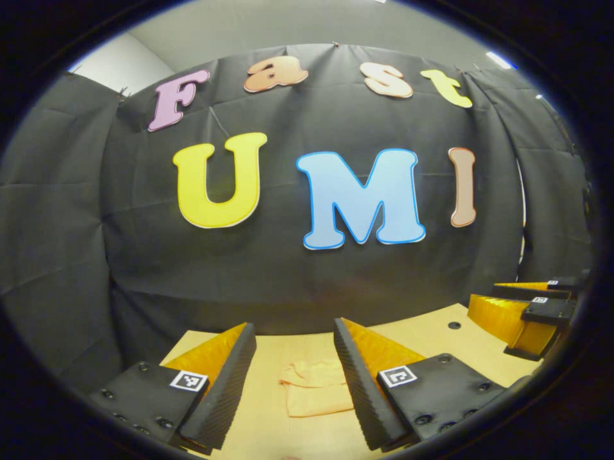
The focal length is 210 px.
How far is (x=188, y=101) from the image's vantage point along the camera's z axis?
0.64 meters

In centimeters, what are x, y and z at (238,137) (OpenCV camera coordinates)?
(-24.0, -38.3, 64.3)

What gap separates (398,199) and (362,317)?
0.49 meters

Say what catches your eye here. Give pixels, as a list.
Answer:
- small square black-and-white tag (189, 381)
- table (267, 408)

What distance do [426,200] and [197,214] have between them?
79.8 centimetres

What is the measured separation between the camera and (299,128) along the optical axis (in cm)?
64.5

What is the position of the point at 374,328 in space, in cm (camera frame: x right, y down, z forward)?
(26.6, 42.5, 67.0)

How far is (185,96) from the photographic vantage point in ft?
2.10

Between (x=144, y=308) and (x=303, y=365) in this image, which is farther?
(x=144, y=308)

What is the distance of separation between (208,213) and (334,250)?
44.6 cm

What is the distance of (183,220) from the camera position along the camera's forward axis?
2.082 ft

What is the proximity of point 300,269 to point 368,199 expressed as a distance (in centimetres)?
33.8

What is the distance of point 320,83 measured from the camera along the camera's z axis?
0.63 meters

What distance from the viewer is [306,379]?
415 millimetres

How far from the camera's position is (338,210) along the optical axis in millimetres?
641

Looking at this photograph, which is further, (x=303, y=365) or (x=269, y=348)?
(x=269, y=348)

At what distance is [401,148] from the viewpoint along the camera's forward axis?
24.57 inches
